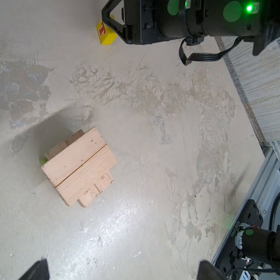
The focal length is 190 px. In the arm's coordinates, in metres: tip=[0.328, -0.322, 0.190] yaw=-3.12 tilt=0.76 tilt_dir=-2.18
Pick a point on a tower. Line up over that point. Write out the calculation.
Tower: at (79, 165)
Where the gripper would land: (54, 201)
Gap right in the image: about 0.015 m
Gap up in the image: about 0.044 m
Image right, in the arm's axes = (cos(yaw), sin(yaw)) = (cos(-3.12), sin(-3.12)) = (-1.000, -0.022)
Image up, in the arm's axes = (-sin(yaw), cos(yaw)) = (0.022, -1.000)
Move = gap right * image right + gap up * image up = 0.015 * (-1.000, -0.022) + 0.044 * (0.022, -1.000) = (-0.014, -0.044) m
Goal = tip + move = (0.328, -0.322) + (-0.014, -0.044) = (0.314, -0.366) m
Distance to move = sqrt((-0.014)^2 + (-0.044)^2) = 0.046 m
Already lined up (within 0.02 m)? 0.046 >= 0.02, so no
